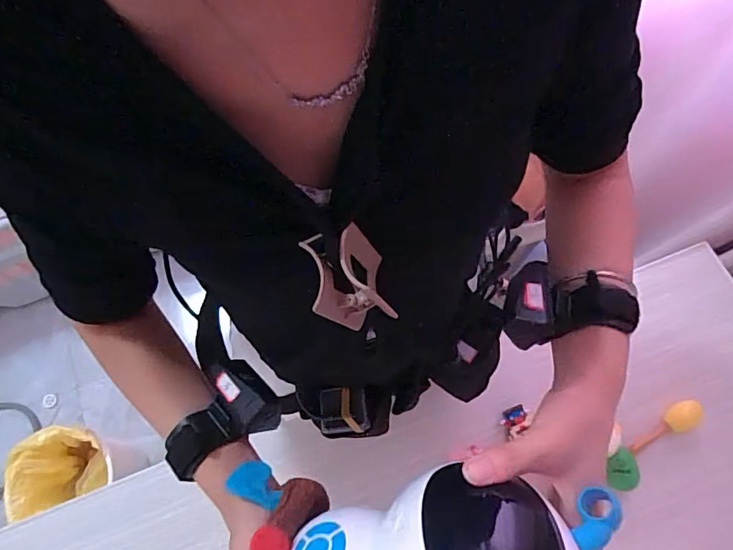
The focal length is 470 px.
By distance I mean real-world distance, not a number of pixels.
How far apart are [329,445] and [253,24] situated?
54.3cm

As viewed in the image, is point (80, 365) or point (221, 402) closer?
point (221, 402)

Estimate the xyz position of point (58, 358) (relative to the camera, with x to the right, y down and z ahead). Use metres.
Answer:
(-0.973, 0.263, 1.434)

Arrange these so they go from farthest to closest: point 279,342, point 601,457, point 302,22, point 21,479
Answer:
point 21,479 > point 279,342 > point 601,457 > point 302,22

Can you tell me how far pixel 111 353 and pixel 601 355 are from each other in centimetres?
37.9

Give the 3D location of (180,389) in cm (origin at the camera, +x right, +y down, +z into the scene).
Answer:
(-15.2, 9.4, 37.6)

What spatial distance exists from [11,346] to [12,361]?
51 millimetres

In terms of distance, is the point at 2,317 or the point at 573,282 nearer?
the point at 573,282

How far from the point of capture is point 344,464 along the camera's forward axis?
614mm

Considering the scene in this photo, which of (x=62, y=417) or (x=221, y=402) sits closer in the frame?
(x=221, y=402)

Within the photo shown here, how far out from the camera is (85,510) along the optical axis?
1.987 ft

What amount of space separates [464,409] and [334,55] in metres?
0.540

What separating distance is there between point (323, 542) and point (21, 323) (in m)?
1.624

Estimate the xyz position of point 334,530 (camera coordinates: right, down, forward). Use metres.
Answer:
(-0.019, 0.150, 0.276)

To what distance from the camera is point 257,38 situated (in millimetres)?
211

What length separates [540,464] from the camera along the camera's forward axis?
26.8cm

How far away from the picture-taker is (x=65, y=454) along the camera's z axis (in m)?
1.158

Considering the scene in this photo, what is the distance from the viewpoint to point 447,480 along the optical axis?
0.282 metres

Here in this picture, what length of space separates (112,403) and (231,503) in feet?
4.302

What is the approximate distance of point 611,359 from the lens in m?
0.330

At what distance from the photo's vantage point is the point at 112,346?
0.384 meters

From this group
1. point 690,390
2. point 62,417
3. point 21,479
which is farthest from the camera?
point 62,417

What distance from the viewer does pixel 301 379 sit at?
48.2 cm
